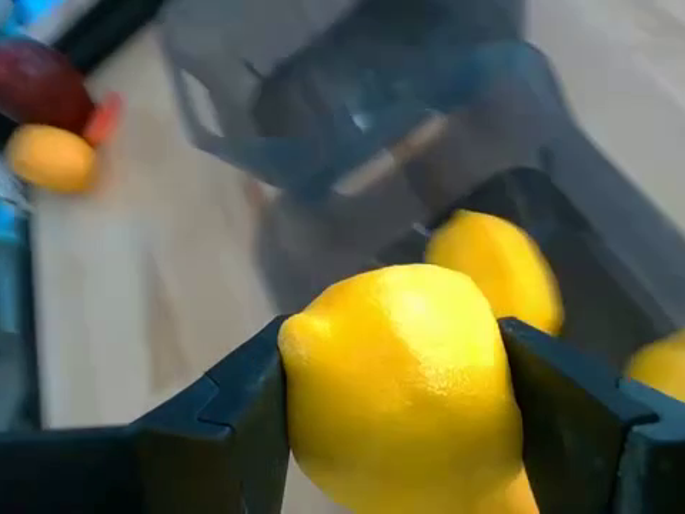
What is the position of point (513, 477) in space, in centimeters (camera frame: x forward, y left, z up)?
(8.8, -3.3, -4.3)

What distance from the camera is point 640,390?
0.222 feet

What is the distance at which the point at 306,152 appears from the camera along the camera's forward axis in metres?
0.240

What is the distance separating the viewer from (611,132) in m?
0.225

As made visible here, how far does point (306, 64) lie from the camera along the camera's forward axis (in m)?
0.335

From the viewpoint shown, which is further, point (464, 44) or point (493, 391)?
point (464, 44)

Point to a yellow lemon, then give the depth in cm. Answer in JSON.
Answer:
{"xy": [398, 379], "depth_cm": 8.3}

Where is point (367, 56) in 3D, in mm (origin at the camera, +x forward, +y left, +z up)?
(310, -17, 134)

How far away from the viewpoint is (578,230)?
0.714ft

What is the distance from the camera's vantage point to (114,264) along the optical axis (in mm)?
369

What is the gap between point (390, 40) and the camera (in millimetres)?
306

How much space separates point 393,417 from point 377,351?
0.039 ft

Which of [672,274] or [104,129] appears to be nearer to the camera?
[672,274]

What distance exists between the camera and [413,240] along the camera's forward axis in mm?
256

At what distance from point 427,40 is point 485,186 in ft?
0.364

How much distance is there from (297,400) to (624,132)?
22.0 cm

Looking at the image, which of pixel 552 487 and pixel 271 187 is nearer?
pixel 552 487

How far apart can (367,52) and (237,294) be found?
0.183 metres
